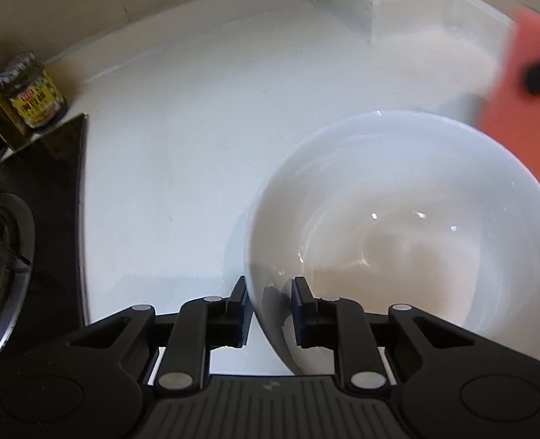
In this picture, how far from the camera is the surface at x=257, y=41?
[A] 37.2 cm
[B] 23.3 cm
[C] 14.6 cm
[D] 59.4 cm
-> [A]
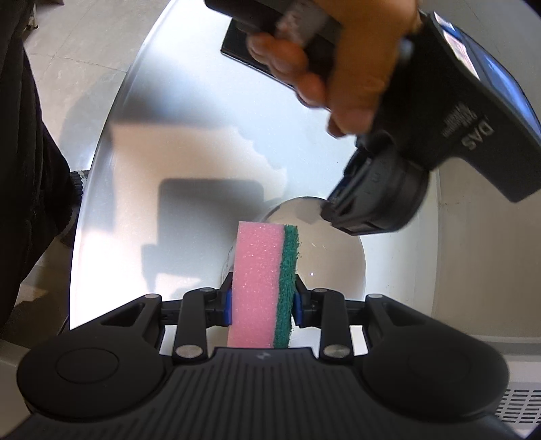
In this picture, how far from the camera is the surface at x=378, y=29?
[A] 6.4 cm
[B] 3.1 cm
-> [A]
